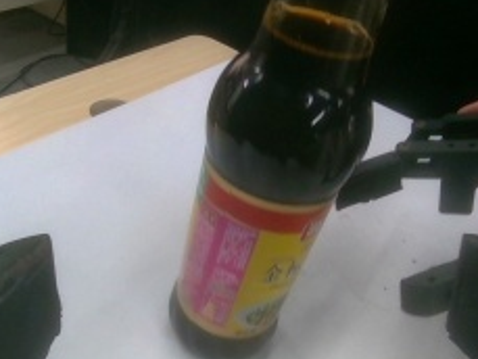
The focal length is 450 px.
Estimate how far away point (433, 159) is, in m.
0.245
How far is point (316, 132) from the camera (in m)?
0.156
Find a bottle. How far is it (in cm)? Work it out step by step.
Location: (268, 186)
Edge pixels: (206, 140), (354, 166)
Size in the image = sqrt((354 - 206)**2 + (166 - 140)**2) = 150 px
Actual size ~ 5.7 cm
Distance = focal length * actual size / size in the image = 450 * 5.7 / 150 = 17.1 cm
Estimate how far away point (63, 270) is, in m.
0.296
